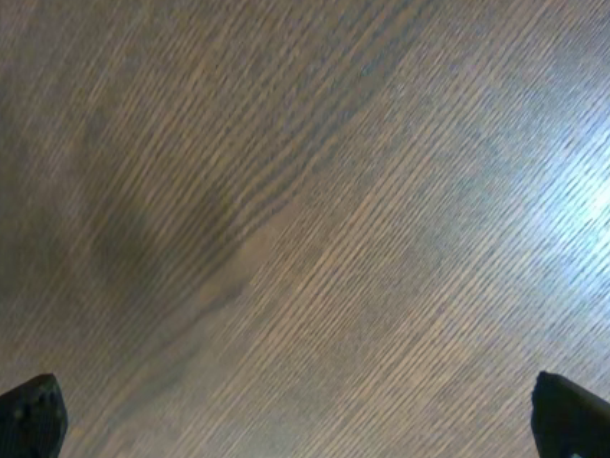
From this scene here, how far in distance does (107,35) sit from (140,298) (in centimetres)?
11.1

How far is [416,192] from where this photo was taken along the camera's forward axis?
0.191 m

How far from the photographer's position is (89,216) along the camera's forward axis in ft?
0.653

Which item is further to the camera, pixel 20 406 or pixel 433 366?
pixel 433 366

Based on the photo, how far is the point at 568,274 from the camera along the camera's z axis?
19.4 centimetres

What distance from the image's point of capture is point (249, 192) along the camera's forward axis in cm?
19.4

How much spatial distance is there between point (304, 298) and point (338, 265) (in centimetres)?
2.1

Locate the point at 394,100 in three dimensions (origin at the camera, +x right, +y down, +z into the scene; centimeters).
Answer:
(3.5, -5.0, 18.4)

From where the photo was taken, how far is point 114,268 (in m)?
0.204

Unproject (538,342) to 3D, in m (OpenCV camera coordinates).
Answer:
(0.099, 0.048, 0.200)

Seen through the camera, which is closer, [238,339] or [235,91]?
[235,91]

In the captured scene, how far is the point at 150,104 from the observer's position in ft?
0.618

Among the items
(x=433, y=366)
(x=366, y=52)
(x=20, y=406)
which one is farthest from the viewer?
(x=433, y=366)

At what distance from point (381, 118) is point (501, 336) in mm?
105

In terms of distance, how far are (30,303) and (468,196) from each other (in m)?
0.198

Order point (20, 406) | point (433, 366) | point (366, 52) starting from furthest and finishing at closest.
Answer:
point (433, 366)
point (366, 52)
point (20, 406)

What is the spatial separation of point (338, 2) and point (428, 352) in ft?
0.484

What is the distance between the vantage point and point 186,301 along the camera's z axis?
0.205 m

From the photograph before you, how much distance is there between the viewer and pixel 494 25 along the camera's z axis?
6.96 inches

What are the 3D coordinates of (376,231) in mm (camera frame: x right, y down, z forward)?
(29, 1, 195)

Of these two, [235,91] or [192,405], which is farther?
[192,405]

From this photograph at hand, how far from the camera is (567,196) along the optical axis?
0.618ft

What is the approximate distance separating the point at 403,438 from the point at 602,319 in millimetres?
99
